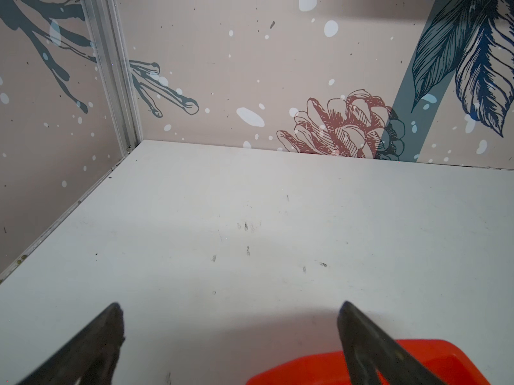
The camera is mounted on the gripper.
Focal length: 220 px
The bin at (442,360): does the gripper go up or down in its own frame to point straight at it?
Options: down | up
down
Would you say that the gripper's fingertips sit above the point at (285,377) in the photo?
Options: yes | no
yes
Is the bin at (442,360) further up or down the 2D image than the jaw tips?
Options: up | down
down
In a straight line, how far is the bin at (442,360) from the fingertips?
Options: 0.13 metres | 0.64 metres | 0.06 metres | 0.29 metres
0.13 metres
